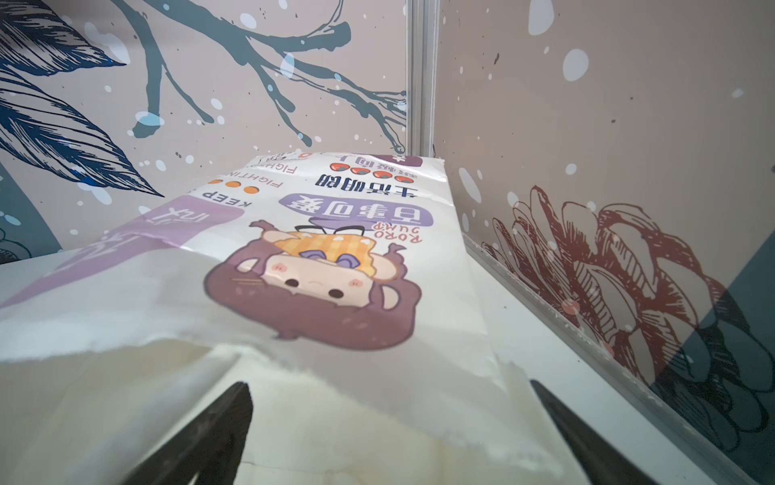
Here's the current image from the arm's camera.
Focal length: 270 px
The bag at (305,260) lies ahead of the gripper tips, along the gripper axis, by 5.8 centimetres.
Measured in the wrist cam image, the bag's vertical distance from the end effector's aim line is 1.7 centimetres up.
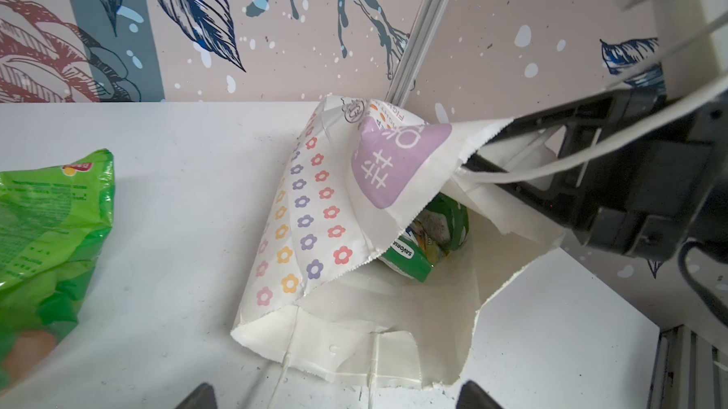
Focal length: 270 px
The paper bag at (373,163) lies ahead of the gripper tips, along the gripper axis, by 13.0 centimetres.
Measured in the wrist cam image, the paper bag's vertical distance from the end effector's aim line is 4.5 centimetres up.
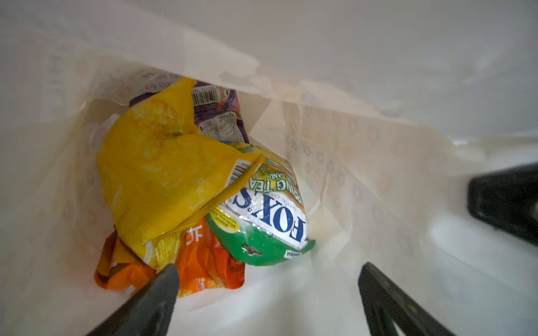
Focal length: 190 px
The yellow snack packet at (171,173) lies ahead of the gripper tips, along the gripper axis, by 5.3 centimetres.
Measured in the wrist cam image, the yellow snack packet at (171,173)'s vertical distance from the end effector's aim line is 2.3 centimetres up.
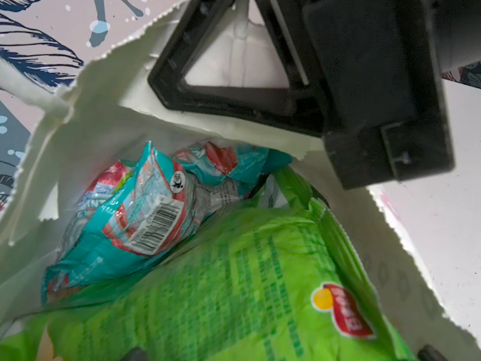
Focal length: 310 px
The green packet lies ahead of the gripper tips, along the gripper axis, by 0.7 centimetres.
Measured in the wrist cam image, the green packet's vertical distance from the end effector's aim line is 0.6 centimetres up.
